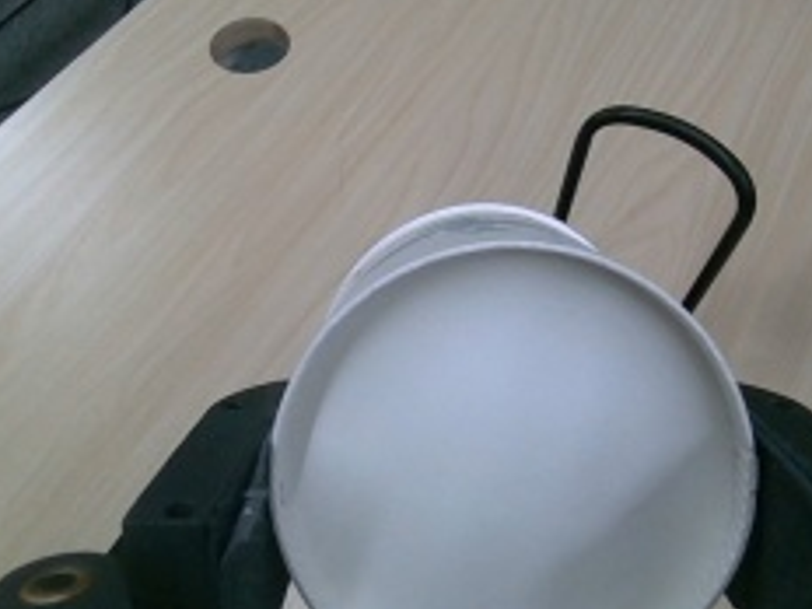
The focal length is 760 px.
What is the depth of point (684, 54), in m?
0.46
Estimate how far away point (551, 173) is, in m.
0.42
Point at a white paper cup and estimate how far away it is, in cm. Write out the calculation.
Pixel: (516, 460)
Endpoints: (314, 343), (710, 607)
Size in pixels = √((710 - 314)² + (607 - 343)²) = 476 px
True size ≈ 5.2 cm
Distance from the camera = focal length · true size / size in pixels = 760 · 5.2 / 476 = 8.3 cm
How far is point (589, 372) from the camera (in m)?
0.08
